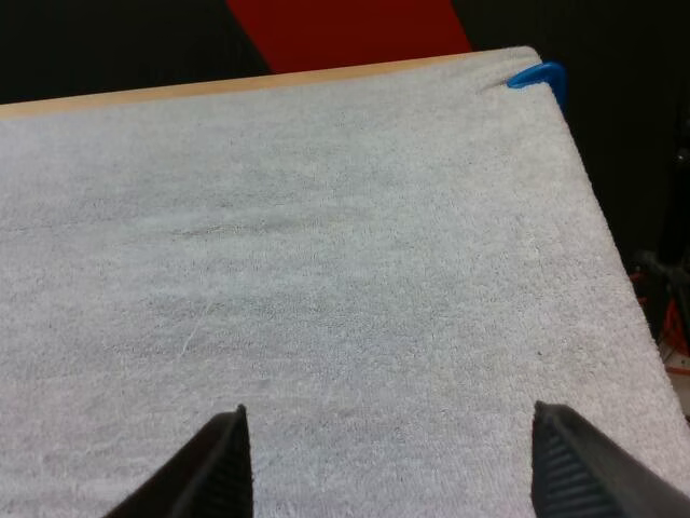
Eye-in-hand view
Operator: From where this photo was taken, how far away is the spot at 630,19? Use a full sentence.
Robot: The distance from the camera to the spot at 630,19 is 962 mm.
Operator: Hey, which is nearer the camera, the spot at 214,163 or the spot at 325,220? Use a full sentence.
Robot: Of the spot at 214,163 and the spot at 325,220, the camera is closer to the spot at 325,220.
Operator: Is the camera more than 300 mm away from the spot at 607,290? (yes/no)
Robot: Yes
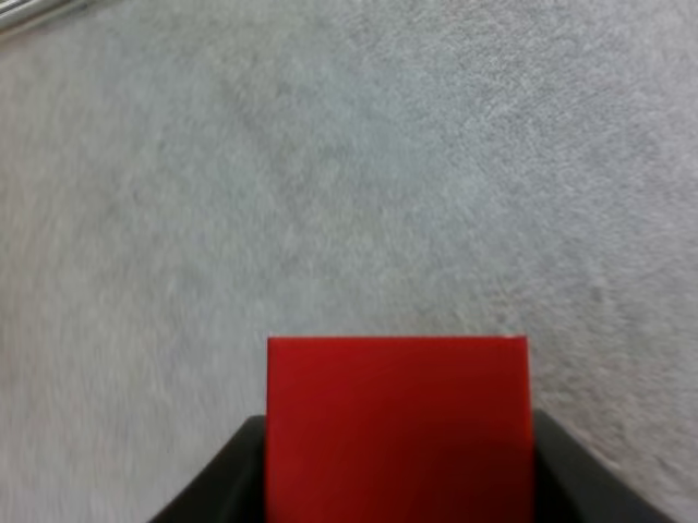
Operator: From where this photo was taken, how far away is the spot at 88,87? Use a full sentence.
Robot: The distance from the camera to the spot at 88,87 is 376 mm.
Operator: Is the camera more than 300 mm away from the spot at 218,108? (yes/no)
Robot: Yes
